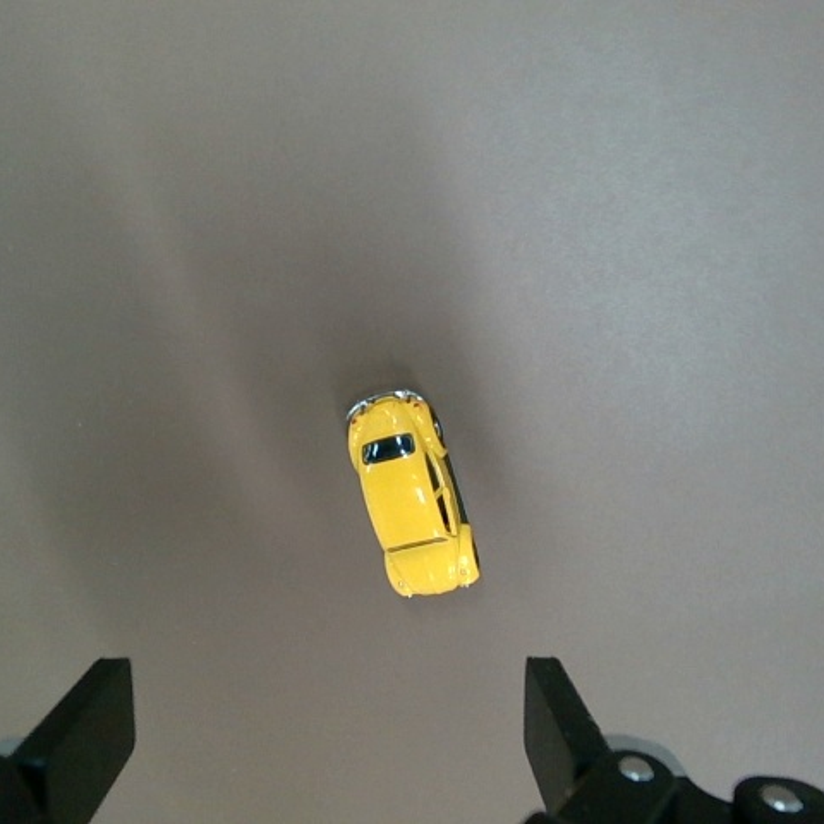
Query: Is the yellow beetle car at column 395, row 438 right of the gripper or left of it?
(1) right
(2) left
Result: 1
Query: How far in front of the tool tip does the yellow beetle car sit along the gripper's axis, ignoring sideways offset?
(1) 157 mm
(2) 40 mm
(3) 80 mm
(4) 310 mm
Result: 1
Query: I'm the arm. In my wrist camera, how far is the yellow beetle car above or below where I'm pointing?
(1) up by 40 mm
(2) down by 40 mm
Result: 1
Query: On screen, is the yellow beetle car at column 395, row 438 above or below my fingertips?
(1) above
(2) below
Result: 1
